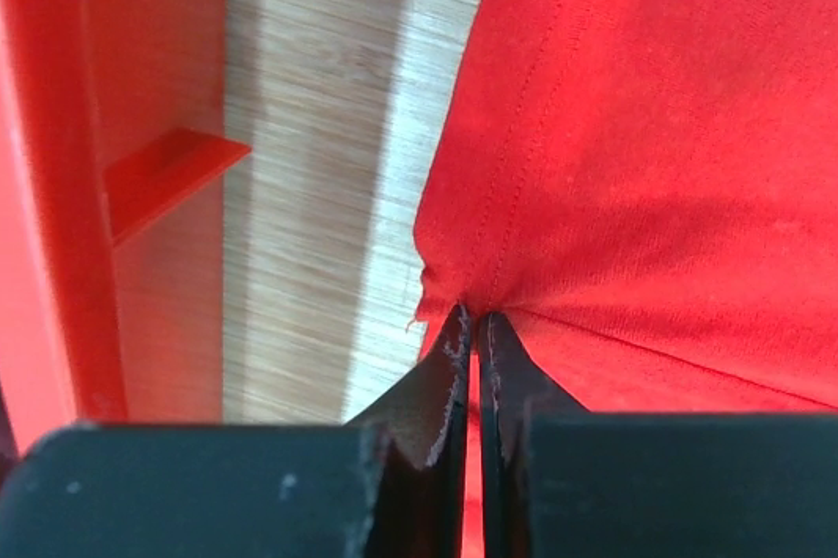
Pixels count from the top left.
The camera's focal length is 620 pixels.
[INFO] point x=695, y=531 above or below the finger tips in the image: below
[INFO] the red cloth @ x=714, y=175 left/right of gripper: right
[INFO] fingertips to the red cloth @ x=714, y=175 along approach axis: 1.7 centimetres
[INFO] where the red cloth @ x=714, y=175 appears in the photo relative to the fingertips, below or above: above
